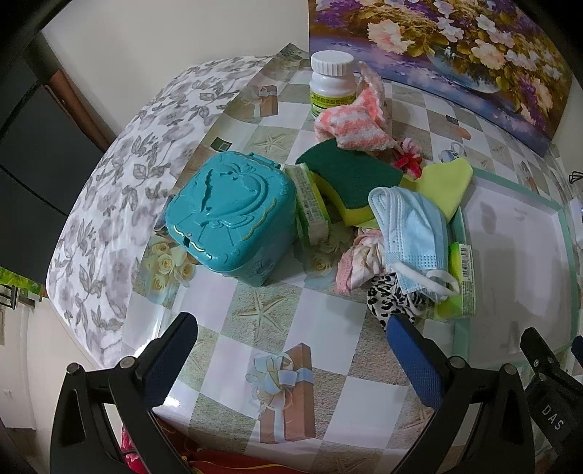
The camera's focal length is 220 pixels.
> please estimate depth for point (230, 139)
Around 0.270 metres.
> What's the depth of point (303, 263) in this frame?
Maybe 0.210 metres.
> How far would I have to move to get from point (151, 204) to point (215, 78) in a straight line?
Straight line: 0.343 metres.
